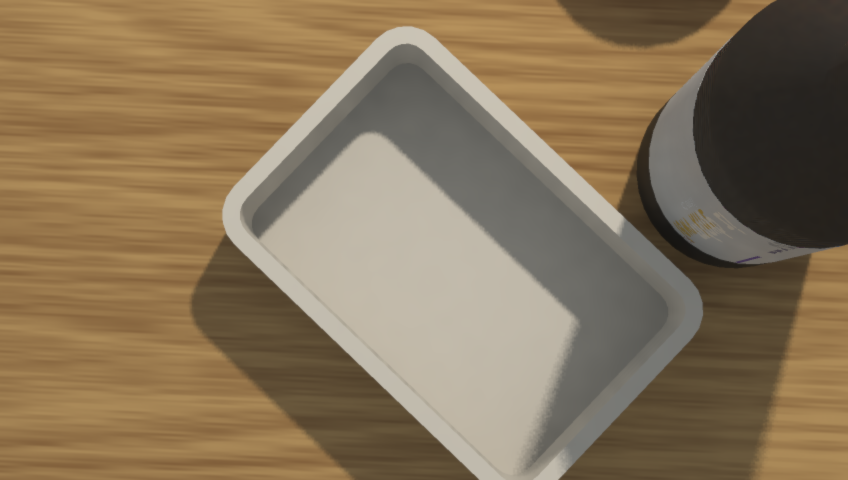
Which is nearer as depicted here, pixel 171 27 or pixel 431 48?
pixel 431 48

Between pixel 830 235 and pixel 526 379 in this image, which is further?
pixel 526 379

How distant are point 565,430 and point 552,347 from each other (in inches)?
1.28

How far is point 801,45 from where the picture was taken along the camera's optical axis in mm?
497

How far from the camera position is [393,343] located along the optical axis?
27.91 inches

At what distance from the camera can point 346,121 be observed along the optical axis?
71.4 centimetres

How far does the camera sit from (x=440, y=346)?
70.9cm

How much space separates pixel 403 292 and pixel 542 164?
8.2 centimetres

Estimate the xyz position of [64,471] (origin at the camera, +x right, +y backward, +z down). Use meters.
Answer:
(-0.140, -0.709, 0.090)

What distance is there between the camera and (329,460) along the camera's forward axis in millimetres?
709

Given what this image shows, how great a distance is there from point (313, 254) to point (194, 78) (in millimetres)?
85

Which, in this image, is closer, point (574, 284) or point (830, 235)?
point (830, 235)

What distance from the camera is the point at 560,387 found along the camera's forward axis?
2.323 feet

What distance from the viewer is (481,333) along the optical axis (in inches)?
27.92

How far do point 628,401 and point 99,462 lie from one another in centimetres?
20.9

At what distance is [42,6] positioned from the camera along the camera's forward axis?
28.32 inches

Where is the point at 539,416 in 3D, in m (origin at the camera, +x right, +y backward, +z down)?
(0.045, -0.707, 0.069)
